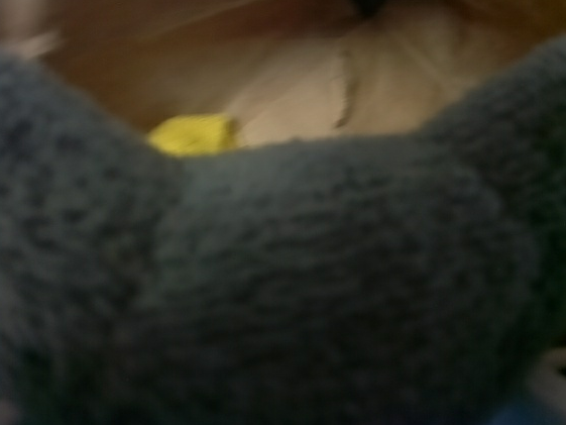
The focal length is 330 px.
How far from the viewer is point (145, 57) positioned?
116mm

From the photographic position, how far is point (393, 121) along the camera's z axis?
0.146 m

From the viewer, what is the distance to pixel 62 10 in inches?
3.10

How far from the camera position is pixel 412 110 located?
0.145 metres

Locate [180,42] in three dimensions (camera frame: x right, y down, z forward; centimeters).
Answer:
(-3.6, -6.0, 11.7)

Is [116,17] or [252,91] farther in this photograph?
[252,91]

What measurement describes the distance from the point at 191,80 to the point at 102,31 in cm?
4.9

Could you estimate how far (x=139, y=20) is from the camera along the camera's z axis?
0.096 m

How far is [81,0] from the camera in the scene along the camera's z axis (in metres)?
0.079

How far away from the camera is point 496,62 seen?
0.434ft

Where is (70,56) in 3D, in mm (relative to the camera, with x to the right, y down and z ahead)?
(-63, -47, 94)

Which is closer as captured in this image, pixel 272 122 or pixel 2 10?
pixel 2 10

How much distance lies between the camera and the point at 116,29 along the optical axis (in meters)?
0.095

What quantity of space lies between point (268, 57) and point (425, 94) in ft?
0.229

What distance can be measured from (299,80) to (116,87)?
7.6cm

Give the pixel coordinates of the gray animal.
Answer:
[303, 282]

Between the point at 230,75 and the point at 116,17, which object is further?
the point at 230,75
